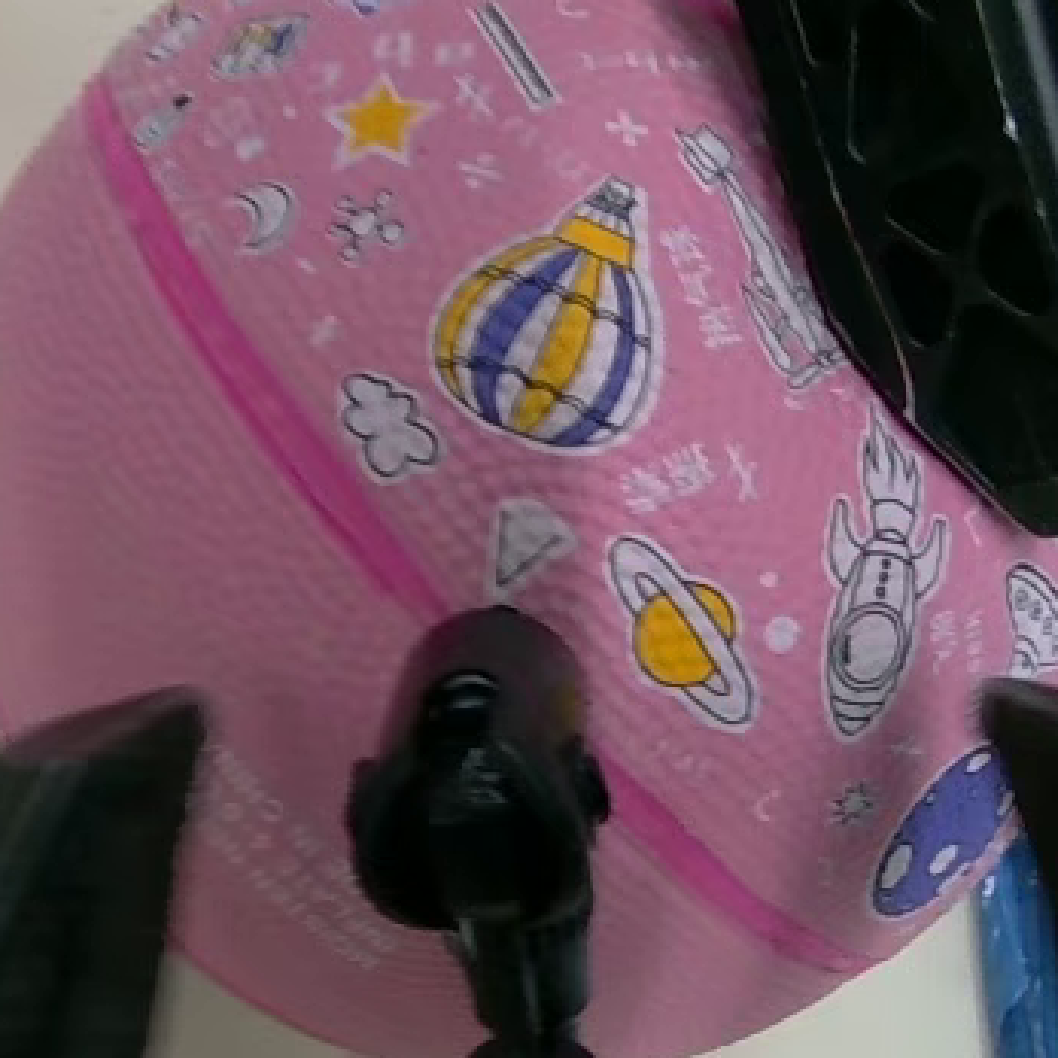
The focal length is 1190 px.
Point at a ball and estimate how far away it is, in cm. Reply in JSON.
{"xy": [393, 308], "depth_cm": 10.2}
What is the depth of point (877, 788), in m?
0.116
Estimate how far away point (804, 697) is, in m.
0.109
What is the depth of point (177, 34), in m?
0.116
